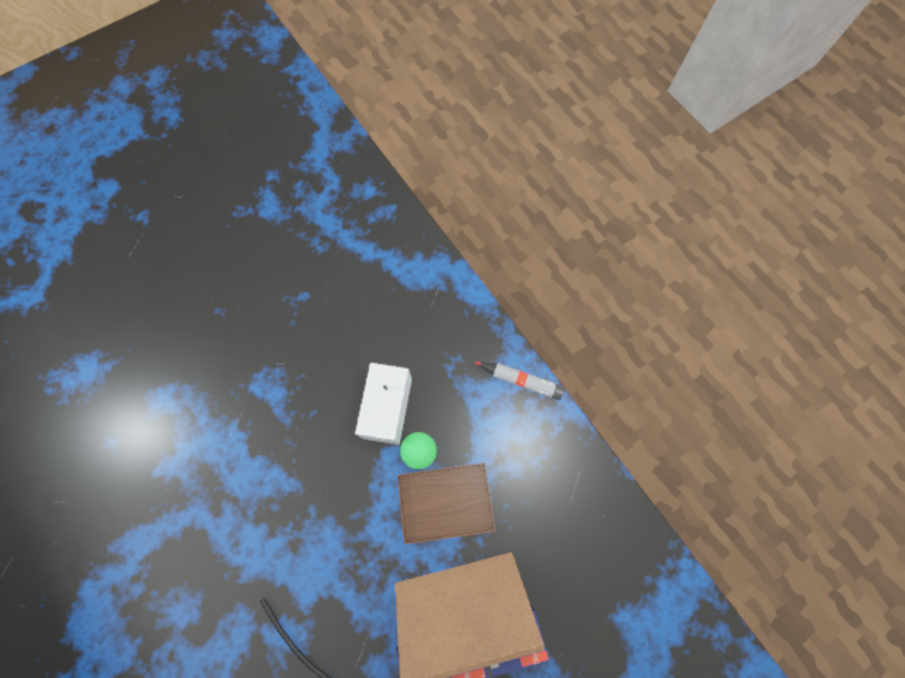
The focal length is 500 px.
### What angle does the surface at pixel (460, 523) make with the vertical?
90°

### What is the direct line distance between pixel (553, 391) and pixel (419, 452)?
17.0 centimetres

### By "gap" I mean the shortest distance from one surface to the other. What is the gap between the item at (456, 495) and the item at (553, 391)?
9.7 centimetres

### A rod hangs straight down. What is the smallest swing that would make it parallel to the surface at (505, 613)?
38°

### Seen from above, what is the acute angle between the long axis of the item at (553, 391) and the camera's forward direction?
70°

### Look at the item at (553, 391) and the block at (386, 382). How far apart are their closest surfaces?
7.8 centimetres

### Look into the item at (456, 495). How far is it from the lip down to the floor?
0.8 centimetres

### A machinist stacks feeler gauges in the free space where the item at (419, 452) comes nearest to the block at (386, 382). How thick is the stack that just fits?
0.5 centimetres

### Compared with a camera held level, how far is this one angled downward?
73°

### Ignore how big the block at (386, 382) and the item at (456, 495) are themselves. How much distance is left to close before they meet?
3.3 centimetres

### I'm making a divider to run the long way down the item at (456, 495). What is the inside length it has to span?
9.6 centimetres

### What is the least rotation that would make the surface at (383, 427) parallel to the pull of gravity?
90°

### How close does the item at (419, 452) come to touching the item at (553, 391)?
10.2 centimetres

